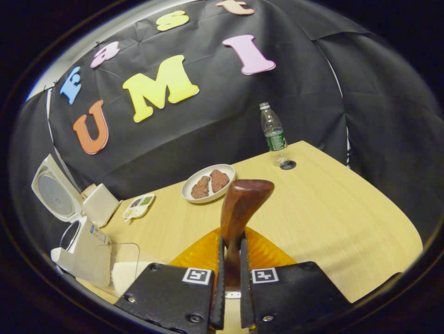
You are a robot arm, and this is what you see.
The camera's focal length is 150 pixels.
| distance from camera to the plastic bottle at pixel (273,132) | 41.8 cm. |
| the wooden table at pixel (327,218) camera distance | 22.4 cm. |
| the spot at pixel (197,199) depth from viewpoint | 43.5 cm. |
| the spot at pixel (183,123) z distance from camera | 65.5 cm. |
| the spot at pixel (248,97) distance to camera | 61.2 cm. |
| viewer distance to the spot at pixel (127,111) | 61.7 cm. |
| the spot at pixel (155,80) observed depth | 57.9 cm. |
| estimated 3D distance, the plastic bottle at pixel (273,132) to the wooden table at pixel (327,218) | 30.7 cm. |
